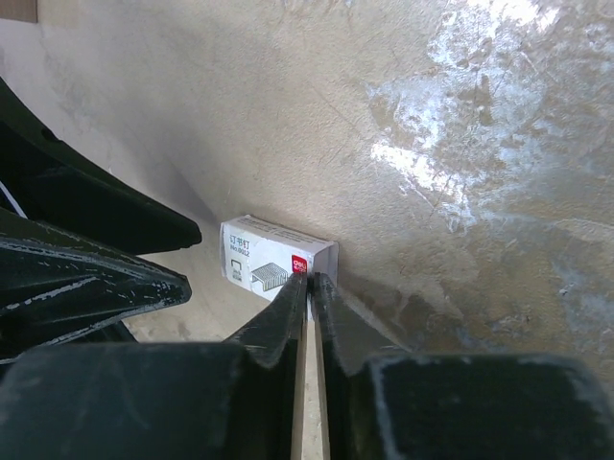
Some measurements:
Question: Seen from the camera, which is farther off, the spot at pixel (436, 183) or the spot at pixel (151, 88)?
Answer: The spot at pixel (151, 88).

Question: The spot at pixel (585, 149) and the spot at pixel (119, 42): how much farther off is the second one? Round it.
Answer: About 13 centimetres.

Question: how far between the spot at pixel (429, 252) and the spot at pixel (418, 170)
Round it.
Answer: About 3 centimetres.

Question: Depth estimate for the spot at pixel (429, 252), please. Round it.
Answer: About 13 centimetres.

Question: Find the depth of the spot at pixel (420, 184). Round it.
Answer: About 13 centimetres.

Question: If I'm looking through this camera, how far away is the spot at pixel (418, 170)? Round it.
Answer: About 13 centimetres.

